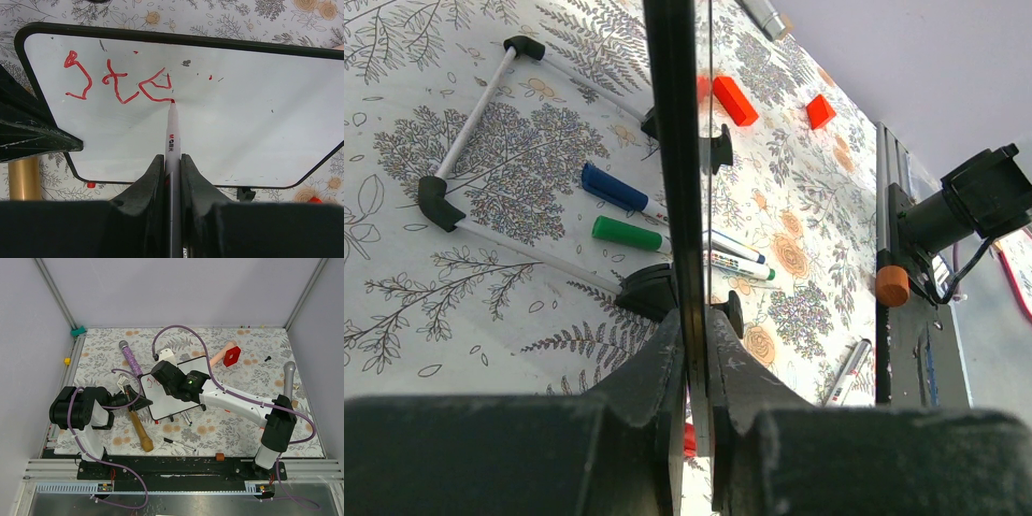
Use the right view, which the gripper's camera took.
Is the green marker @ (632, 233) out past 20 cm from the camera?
Yes.
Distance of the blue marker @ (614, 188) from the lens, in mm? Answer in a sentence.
The camera sees the blue marker @ (614, 188) at a depth of 272 mm.
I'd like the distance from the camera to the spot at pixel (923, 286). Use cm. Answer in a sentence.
Seen from the camera, the spot at pixel (923, 286) lies at a depth of 49.8 cm.
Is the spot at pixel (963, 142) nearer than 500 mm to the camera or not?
No.
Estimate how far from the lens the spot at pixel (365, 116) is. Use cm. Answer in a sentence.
Looking through the camera, the spot at pixel (365, 116) is about 20.8 cm away.
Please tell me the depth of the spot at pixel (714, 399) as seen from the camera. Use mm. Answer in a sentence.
Relative to the camera, the spot at pixel (714, 399) sits at a depth of 79 mm.
